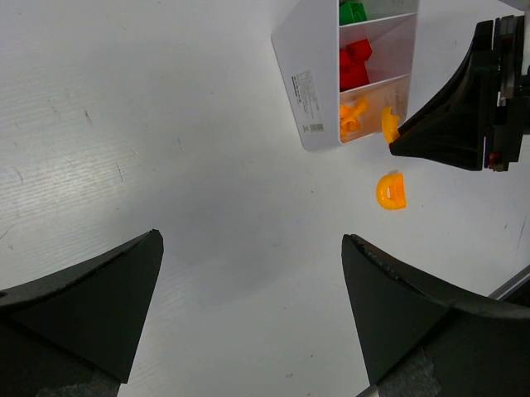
Centering the tool tip on the white tray near (308, 92) calls for a sideways translation of 4.9 centimetres right.
The along-axis distance from the fingertips to the white tray near (308, 92) works out to 22.1 centimetres.
